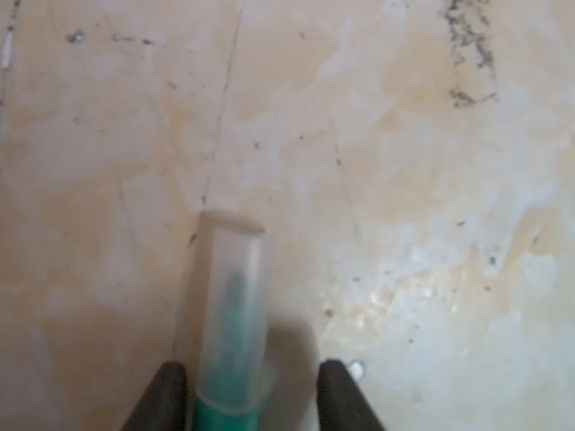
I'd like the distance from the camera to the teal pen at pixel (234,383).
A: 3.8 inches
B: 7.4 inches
A: 3.8 inches

